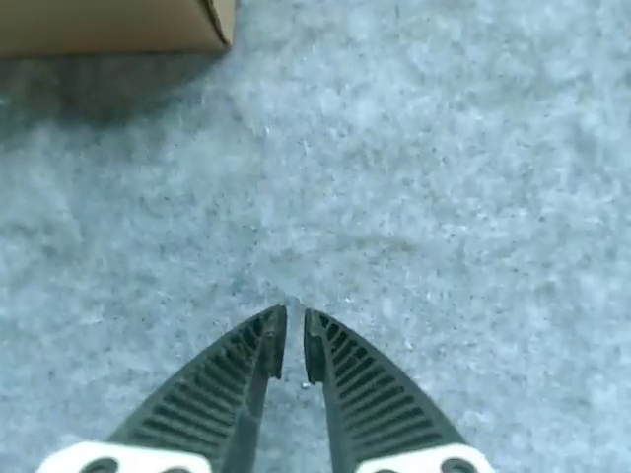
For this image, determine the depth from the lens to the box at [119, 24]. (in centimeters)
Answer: It's about 13.3 cm away.
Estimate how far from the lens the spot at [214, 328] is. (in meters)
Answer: I'd estimate 0.136 m.
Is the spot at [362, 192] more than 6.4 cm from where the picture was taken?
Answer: yes
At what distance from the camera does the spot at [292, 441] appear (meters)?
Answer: I'd estimate 0.129 m.
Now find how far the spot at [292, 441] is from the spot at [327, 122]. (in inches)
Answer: I get 3.8 in.
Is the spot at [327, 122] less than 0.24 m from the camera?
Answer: yes
